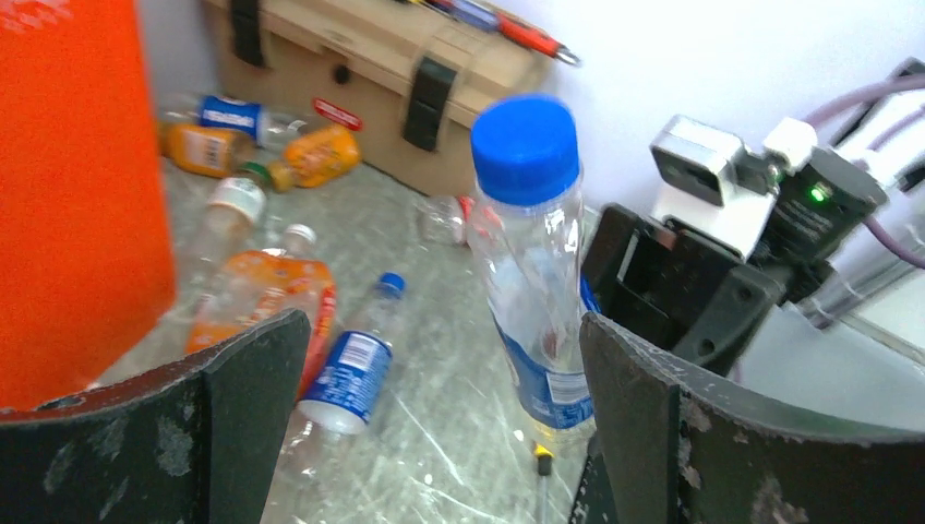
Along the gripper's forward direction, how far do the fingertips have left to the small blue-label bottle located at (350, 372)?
108 millimetres
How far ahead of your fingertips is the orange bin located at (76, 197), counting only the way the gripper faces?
140 millimetres
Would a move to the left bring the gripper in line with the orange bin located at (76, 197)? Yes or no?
yes
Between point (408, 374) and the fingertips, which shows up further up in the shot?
the fingertips
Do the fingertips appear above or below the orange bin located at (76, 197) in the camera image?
below
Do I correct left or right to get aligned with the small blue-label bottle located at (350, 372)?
left
